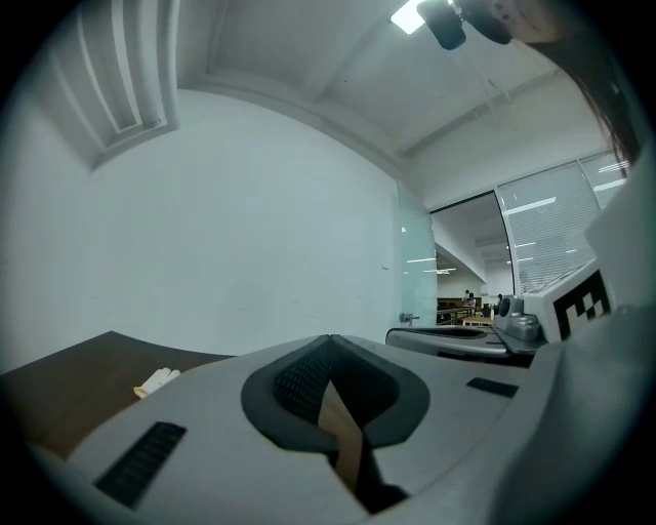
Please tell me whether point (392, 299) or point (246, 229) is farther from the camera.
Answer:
Point (392, 299) is farther.
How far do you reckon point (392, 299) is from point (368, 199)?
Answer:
roughly 1.03 m
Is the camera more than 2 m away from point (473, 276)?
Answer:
yes
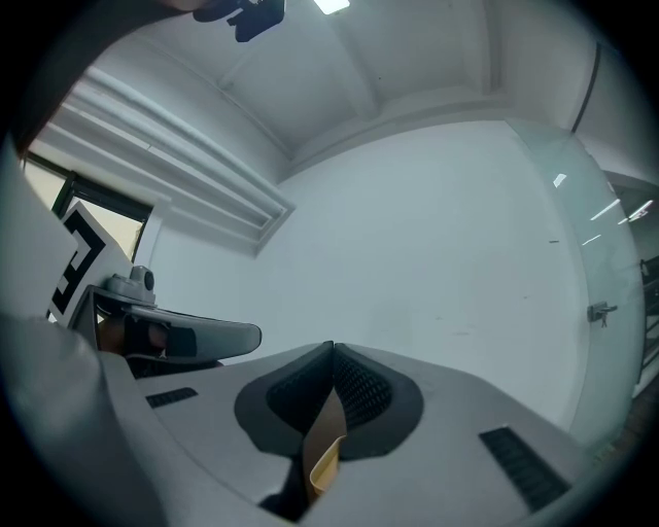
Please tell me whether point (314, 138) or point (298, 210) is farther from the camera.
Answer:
Point (314, 138) is farther.
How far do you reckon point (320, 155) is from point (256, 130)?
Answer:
roughly 1.08 m
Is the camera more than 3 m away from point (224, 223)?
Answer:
no
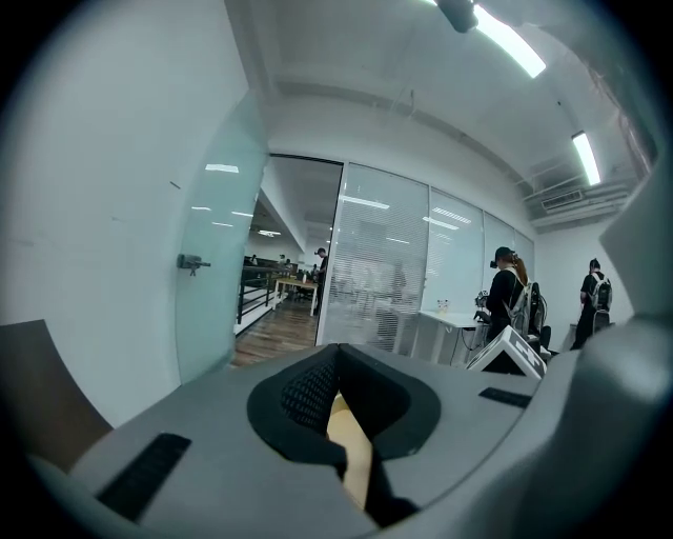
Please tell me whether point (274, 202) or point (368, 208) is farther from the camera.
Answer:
Point (274, 202) is farther.
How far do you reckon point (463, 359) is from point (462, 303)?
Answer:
roughly 0.86 m
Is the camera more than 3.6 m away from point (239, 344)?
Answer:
no
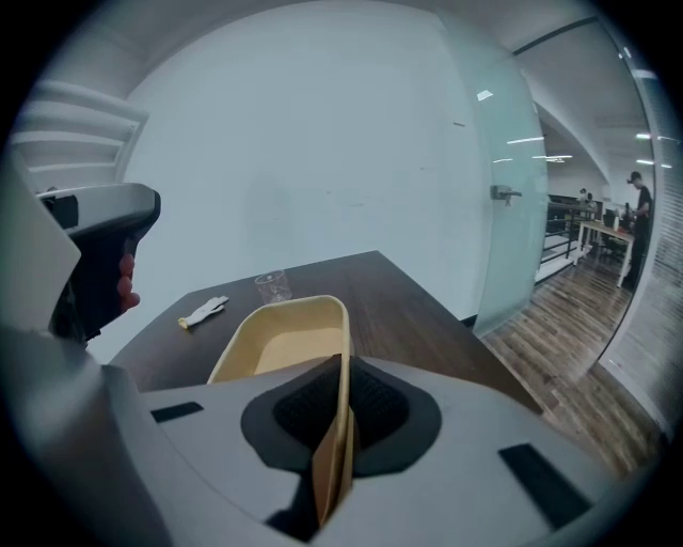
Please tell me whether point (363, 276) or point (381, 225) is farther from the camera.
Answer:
Point (381, 225) is farther.
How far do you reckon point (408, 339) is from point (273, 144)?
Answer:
roughly 0.95 m
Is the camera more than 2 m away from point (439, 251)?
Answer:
no
